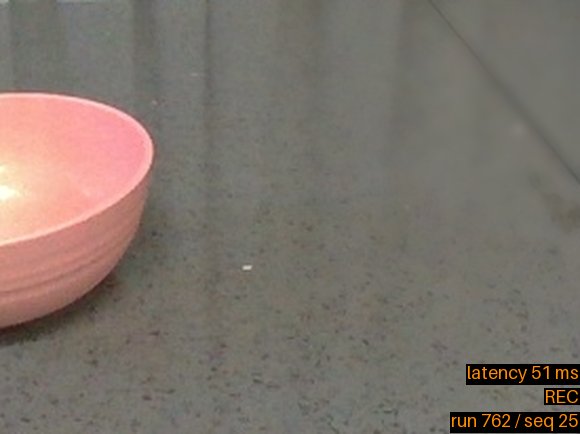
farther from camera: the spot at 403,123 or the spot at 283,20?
The spot at 283,20.

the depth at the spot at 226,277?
Roughly 0.36 m.

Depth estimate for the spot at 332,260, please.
Roughly 0.37 m.

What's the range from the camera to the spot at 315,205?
Roughly 0.41 m.

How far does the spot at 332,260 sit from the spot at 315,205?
Roughly 0.05 m.

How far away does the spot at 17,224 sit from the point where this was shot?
Roughly 0.39 m.

